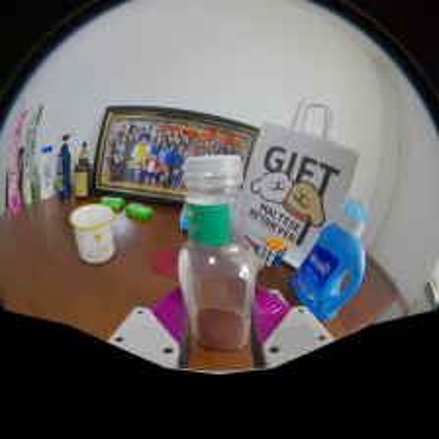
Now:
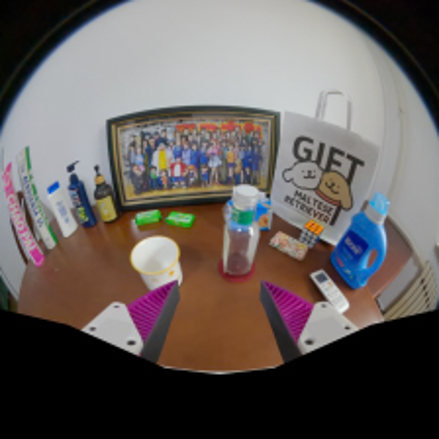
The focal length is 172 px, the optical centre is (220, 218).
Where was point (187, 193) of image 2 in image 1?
[155, 190]
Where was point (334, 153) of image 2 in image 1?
[306, 163]
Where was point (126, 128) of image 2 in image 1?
[120, 118]
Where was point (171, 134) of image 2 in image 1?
[155, 131]
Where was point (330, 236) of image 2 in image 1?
[294, 257]
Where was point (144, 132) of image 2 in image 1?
[133, 125]
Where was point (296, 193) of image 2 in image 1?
[262, 206]
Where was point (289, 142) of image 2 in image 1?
[261, 152]
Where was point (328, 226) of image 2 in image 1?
[293, 245]
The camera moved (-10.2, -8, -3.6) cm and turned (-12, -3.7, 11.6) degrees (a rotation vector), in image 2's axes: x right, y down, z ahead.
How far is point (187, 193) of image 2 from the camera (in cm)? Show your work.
Match in image 1: (155, 190)
Lens distortion: too large to triangulate
Estimated depth ~ 58.6 cm
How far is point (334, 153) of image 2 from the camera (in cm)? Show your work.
Match in image 1: (306, 163)
Lens distortion: too large to triangulate
Estimated depth ~ 34.8 cm
